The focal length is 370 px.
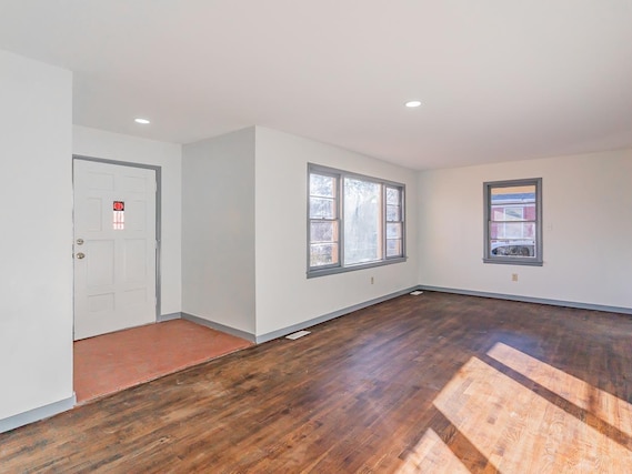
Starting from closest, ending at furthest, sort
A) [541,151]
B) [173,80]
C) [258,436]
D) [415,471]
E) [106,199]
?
1. [415,471]
2. [258,436]
3. [173,80]
4. [106,199]
5. [541,151]

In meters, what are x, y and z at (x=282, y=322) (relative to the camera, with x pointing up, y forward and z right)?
(-1.01, 4.34, -0.39)

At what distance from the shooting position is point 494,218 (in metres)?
6.41

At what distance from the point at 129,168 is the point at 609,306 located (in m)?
7.01

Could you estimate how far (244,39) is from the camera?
2208 mm

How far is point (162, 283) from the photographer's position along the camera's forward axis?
4920mm

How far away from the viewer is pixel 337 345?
13.0 ft

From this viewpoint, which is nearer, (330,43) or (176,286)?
(330,43)

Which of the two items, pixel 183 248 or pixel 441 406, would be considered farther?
pixel 183 248

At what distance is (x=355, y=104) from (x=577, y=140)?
10.7ft

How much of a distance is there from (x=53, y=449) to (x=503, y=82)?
390cm

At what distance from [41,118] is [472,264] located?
20.9 ft

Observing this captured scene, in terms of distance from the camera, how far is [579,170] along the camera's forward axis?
552 centimetres

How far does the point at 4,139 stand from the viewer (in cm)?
242

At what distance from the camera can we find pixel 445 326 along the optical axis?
15.2 feet

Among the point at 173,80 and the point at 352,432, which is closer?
the point at 352,432

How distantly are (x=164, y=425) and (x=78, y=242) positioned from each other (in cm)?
269

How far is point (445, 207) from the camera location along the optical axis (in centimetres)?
690

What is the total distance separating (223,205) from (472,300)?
4474mm

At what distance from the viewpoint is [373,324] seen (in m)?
4.78

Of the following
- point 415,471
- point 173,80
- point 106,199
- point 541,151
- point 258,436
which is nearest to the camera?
point 415,471

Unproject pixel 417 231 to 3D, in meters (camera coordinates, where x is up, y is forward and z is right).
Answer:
(0.11, 7.26, 2.03)

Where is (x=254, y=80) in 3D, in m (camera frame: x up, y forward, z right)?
(1.20, 2.82, -0.46)
